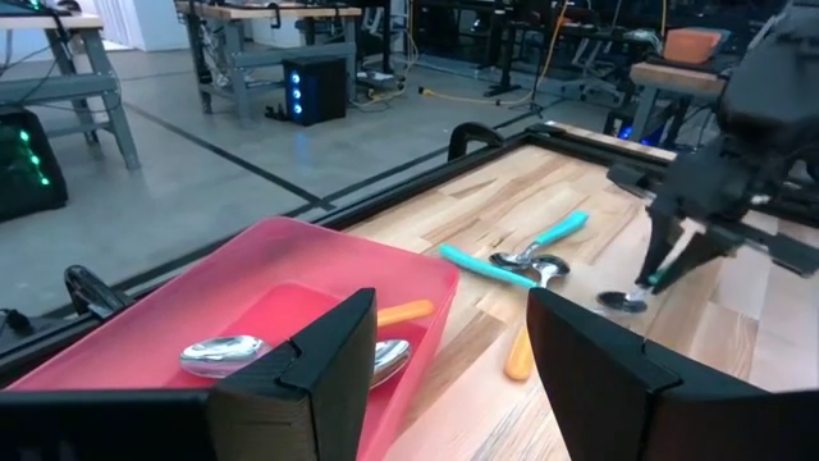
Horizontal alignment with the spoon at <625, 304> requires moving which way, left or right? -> right
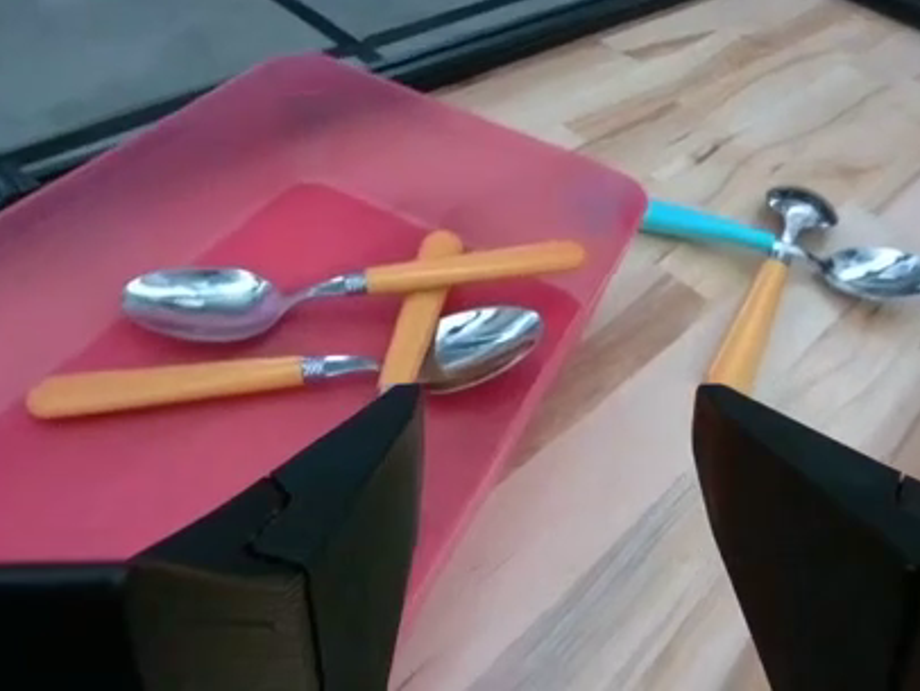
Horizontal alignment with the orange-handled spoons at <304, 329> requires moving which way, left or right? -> left
